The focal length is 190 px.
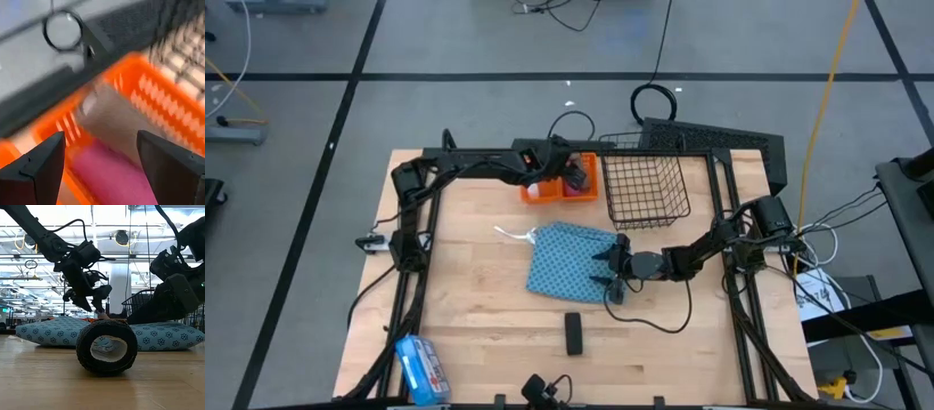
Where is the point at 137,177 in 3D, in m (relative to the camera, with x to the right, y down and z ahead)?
(0.024, 0.052, 0.131)

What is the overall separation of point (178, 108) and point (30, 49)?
1365 millimetres

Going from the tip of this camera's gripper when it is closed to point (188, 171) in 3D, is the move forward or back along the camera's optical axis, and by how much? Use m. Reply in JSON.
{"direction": "back", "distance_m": 0.045}

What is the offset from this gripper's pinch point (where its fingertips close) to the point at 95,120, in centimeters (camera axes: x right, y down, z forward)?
(-0.4, -0.8, 1.9)

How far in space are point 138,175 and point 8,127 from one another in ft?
0.395

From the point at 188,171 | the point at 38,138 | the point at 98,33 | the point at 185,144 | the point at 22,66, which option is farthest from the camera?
the point at 22,66

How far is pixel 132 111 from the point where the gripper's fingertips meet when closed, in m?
0.034

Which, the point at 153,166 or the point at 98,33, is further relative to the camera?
the point at 98,33

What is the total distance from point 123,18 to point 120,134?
2.093ft

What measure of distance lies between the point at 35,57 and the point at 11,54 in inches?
7.20

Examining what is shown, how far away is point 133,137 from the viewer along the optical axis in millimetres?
131

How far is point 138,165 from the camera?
0.136m

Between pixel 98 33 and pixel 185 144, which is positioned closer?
pixel 185 144

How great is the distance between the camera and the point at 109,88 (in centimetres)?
13.6

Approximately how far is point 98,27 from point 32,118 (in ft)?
1.833

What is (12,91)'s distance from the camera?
1.144 meters

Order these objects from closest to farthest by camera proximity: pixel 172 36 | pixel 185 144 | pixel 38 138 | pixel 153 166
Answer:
pixel 153 166 → pixel 38 138 → pixel 185 144 → pixel 172 36

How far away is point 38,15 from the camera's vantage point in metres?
1.514

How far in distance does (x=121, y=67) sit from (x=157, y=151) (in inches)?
3.88

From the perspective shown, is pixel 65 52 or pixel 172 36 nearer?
pixel 172 36

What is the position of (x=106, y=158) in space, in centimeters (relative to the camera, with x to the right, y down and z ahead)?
(0.3, 4.2, 13.7)

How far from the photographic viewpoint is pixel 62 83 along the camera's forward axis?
19.1 centimetres

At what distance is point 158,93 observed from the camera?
17.5cm

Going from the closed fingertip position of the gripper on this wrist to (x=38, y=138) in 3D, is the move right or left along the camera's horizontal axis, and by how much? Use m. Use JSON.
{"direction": "left", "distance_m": 0.046}

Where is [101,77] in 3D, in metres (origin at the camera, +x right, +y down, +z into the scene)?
(-0.002, -0.027, 0.201)

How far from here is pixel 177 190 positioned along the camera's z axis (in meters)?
0.071

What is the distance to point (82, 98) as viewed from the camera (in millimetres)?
143
